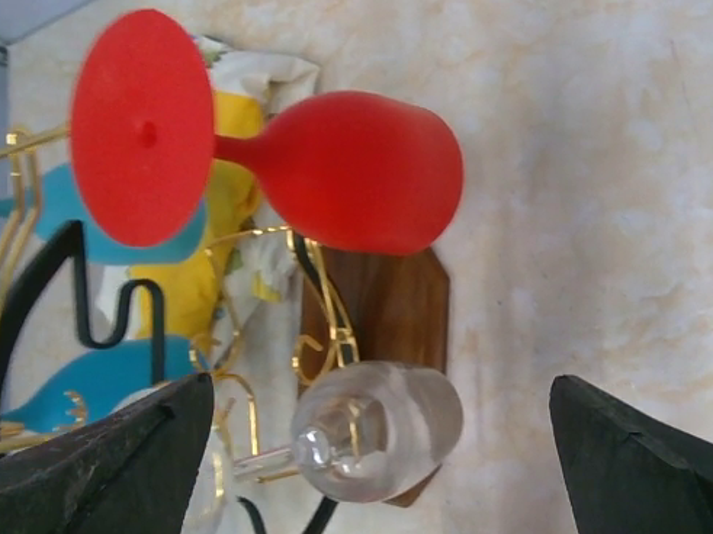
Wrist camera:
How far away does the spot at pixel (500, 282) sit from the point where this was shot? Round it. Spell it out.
forty-one centimetres
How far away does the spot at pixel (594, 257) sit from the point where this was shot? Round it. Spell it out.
thirty-eight centimetres
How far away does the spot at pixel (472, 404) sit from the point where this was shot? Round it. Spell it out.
forty-two centimetres
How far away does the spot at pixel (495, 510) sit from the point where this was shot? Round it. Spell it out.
forty centimetres
